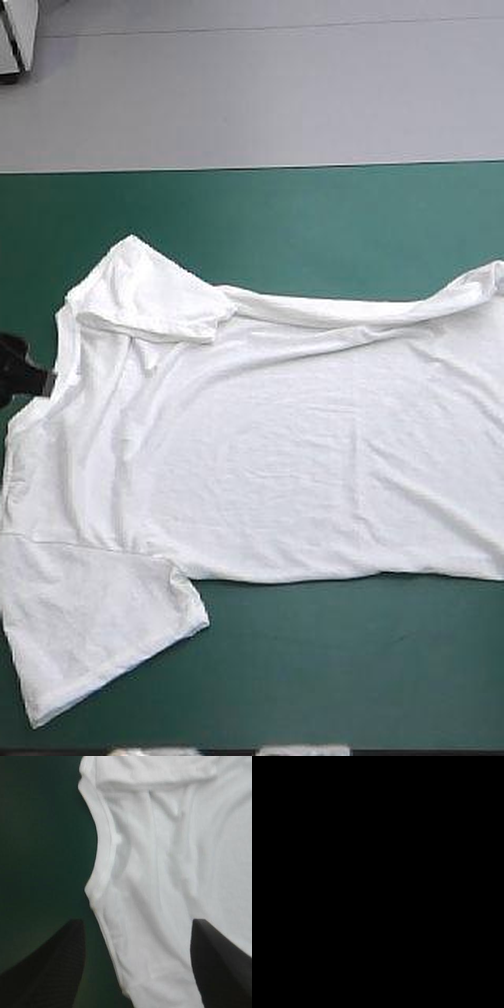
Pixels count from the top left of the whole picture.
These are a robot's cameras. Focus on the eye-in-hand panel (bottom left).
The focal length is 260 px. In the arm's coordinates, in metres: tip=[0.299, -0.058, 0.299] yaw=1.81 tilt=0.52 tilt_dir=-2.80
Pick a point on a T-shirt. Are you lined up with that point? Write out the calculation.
T-shirt: at (192, 850)
Going straight down, the gripper lands at: (149, 919)
Gap right in the picture ≈ 0.059 m
Gap up in the picture ≈ 0.087 m
Picture right, in the arm's axes = (cos(yaw), sin(yaw)) = (cos(1.81), sin(1.81)) = (-0.237, 0.972)
Picture up, in the arm's axes = (-sin(yaw), cos(yaw)) = (-0.972, -0.237)
Move = gap right × picture right + gap up × picture up = 0.059 × (-0.237, 0.972) + 0.087 × (-0.972, -0.237) = (-0.099, 0.037) m
Goal = tip + move = (0.299, -0.058) + (-0.099, 0.037) = (0.200, -0.021) m
Length of the move = √((-0.099)² + 0.037²) = 0.106 m
Lined up (within 0.02 m)? 0.106 ≥ 0.02, so no
